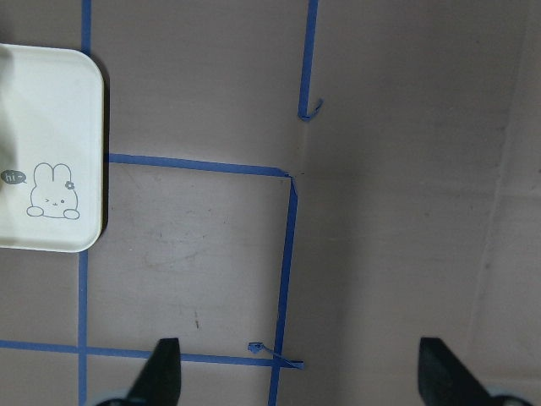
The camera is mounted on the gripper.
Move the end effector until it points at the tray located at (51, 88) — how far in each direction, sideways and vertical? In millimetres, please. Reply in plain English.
You'd go 255 mm to the left and 153 mm up.
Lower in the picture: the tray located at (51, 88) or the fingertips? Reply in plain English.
In the picture, the fingertips appear lower than the tray located at (51, 88).
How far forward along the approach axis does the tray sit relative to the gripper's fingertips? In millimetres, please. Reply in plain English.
I'd say 284 mm.
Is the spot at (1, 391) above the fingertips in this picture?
No.
